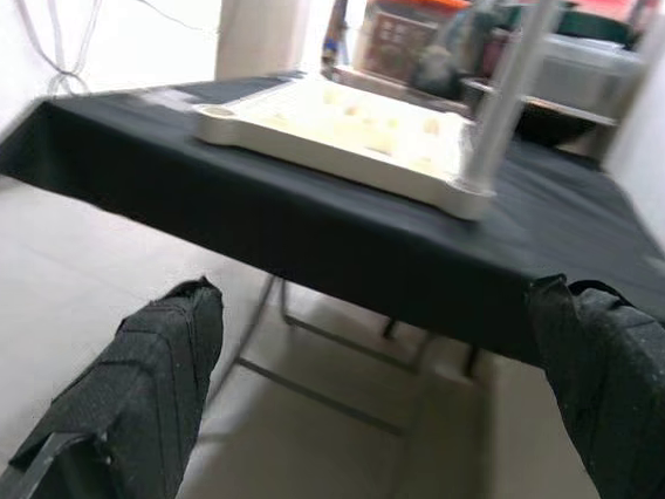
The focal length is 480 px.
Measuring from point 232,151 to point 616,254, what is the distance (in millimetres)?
499

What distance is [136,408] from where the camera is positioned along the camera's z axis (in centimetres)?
6.6

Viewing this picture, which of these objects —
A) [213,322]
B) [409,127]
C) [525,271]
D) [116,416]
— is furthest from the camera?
[409,127]

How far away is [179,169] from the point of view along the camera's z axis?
1.760 feet

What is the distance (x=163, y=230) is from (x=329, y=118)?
31.0 centimetres

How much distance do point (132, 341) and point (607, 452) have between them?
0.079m

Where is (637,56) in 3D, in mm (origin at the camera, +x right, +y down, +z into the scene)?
(657, -415, 1011)

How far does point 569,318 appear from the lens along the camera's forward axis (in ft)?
0.294

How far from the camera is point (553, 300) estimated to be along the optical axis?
9.6cm

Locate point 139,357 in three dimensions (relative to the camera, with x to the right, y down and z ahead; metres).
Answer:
(-0.029, 0.017, 0.072)

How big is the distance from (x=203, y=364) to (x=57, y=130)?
591mm

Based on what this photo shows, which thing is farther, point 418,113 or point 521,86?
point 418,113

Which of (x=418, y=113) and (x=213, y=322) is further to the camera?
(x=418, y=113)

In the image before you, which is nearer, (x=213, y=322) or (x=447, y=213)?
(x=213, y=322)

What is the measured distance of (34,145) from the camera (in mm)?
578

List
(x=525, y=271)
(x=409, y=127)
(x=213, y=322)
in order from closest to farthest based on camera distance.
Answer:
(x=213, y=322), (x=525, y=271), (x=409, y=127)

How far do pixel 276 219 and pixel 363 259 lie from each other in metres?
0.104

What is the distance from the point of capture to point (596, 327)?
82mm

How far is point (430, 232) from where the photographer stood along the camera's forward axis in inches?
19.93

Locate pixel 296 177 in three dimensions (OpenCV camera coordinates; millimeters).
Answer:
(-42, -84, 554)

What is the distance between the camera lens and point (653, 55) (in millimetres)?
1016

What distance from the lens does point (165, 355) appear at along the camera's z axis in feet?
0.250

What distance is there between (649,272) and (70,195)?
71.6 cm
